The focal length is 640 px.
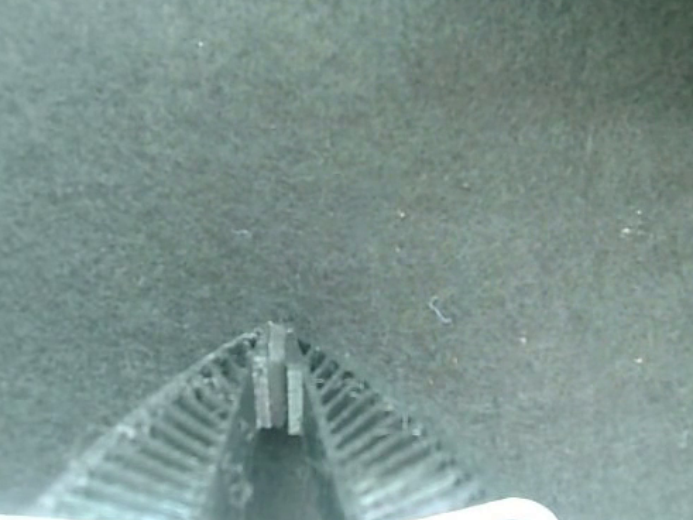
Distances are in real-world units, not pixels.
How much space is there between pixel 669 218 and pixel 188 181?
0.100 meters

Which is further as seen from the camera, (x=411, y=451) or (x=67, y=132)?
(x=67, y=132)

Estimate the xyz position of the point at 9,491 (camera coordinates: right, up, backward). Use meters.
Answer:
(-0.068, -0.046, -0.128)

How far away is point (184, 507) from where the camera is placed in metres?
0.082

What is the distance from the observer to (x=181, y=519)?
0.080 metres

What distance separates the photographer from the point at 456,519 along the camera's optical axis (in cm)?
7.7

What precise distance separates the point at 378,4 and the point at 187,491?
3.95 inches

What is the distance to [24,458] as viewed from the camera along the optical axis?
5.04 inches

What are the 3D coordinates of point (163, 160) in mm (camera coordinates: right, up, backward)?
(-38, 20, -129)

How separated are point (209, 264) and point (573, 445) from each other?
8.5 centimetres

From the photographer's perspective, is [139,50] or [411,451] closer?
[411,451]

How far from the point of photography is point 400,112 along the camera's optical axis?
134 mm

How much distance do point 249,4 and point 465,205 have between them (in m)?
0.061

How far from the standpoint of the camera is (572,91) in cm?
13.7

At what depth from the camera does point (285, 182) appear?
13.2 centimetres

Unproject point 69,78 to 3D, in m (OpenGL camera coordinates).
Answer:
(-0.056, 0.037, -0.127)

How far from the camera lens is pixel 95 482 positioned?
3.30 inches

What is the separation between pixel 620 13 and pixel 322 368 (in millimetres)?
95

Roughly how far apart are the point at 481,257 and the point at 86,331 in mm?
83

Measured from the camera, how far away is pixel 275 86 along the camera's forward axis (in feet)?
0.431
